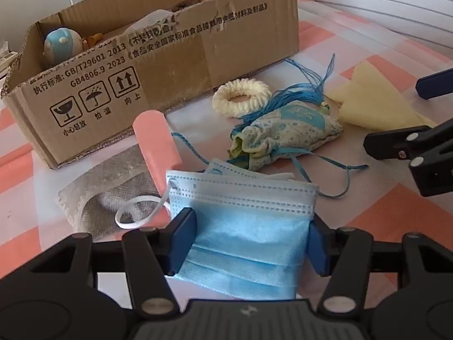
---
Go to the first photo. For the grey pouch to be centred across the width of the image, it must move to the right.
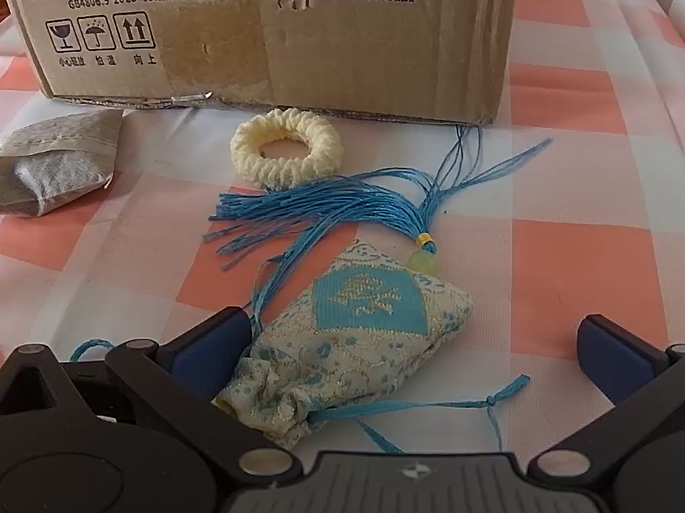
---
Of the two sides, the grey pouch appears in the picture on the left.
